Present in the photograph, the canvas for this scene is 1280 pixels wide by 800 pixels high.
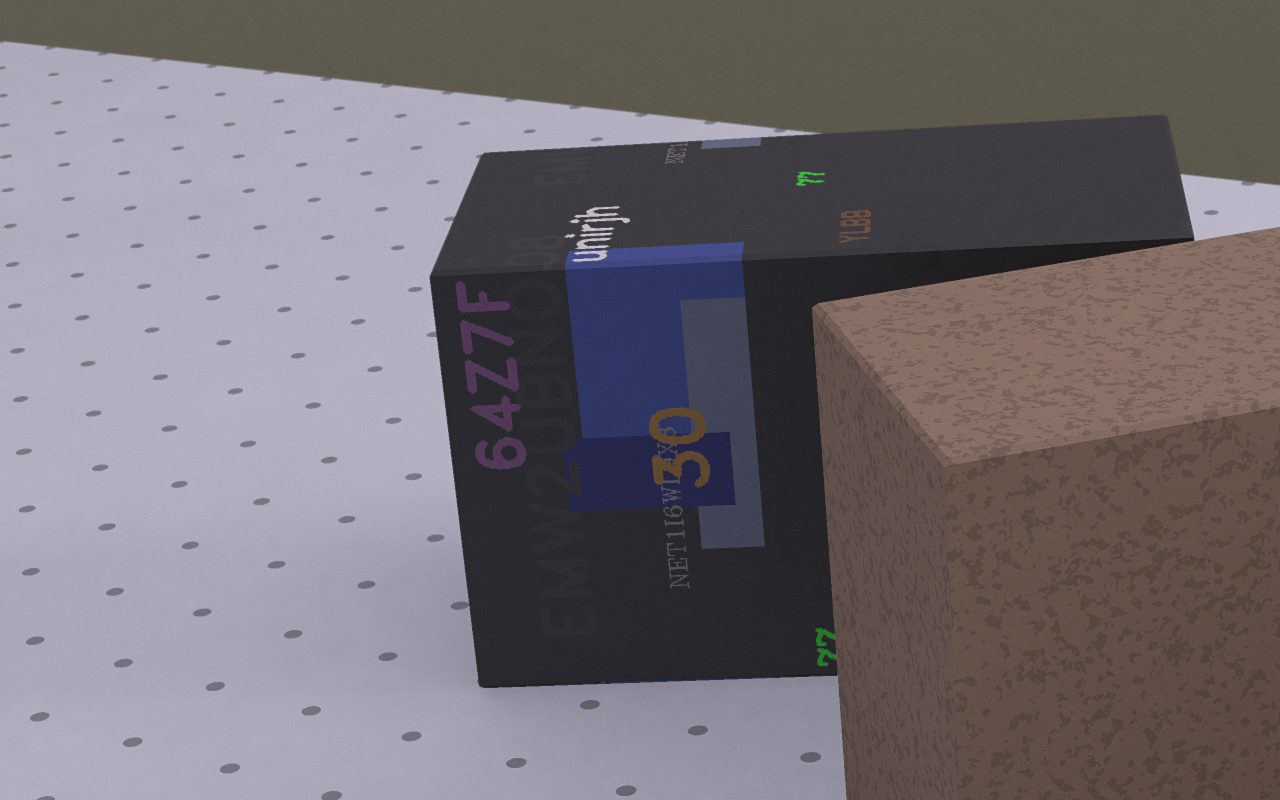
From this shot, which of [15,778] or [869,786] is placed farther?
[15,778]

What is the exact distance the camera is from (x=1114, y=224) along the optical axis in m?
0.501

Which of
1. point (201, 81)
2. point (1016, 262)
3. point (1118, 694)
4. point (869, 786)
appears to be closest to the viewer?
point (1118, 694)

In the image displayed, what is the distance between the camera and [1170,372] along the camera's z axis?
40.8 centimetres

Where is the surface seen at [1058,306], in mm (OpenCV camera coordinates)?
(59, -13, 433)

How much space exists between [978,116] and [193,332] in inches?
94.87

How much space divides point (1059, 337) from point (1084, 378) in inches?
0.60

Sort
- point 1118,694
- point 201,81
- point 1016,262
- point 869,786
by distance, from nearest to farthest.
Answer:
point 1118,694 < point 869,786 < point 1016,262 < point 201,81

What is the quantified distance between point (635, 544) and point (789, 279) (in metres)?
0.055

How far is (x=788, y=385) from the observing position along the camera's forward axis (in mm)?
511

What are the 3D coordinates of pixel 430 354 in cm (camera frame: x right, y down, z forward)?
(-4.7, -1.0, 68.9)

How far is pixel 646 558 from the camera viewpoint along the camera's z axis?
1.725ft

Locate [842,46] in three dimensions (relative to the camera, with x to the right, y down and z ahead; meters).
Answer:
(0.219, -0.382, 3.335)

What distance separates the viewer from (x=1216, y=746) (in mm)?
413

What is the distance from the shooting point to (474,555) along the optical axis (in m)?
0.529

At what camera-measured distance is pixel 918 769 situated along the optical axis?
0.427 meters

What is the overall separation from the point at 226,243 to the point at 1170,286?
0.380 meters

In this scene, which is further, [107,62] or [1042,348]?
[107,62]

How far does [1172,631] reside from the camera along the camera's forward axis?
40.5 cm

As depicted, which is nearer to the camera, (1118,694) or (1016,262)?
(1118,694)

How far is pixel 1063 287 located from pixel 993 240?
0.060 meters

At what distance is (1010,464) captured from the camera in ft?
1.281

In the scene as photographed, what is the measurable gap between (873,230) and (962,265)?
1.7 centimetres
